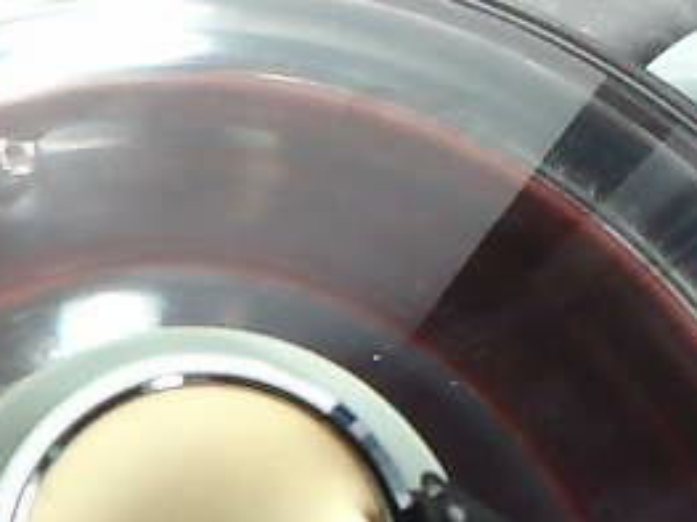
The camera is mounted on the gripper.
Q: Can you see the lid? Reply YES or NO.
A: YES.
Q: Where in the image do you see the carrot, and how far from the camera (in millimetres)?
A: No carrot in view, so I can't say.
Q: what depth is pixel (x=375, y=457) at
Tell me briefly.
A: 129 mm or so.
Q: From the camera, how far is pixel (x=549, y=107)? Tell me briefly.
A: Maybe 227 mm.
